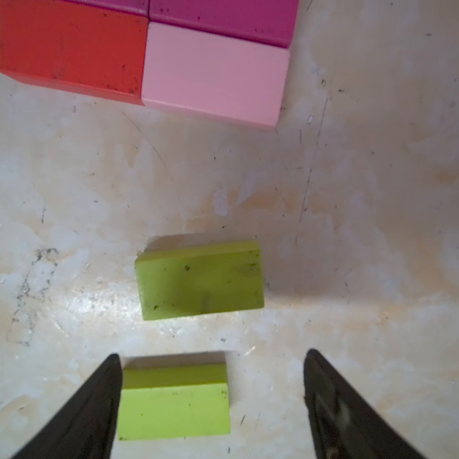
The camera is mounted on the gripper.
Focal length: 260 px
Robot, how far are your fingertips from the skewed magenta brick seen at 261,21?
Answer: 132 mm
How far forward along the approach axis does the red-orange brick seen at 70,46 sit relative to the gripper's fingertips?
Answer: 63 mm
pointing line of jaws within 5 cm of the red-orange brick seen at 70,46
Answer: no
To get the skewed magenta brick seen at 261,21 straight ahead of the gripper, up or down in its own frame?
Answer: up
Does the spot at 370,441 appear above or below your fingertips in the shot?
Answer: below
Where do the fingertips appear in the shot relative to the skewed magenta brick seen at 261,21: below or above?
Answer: below
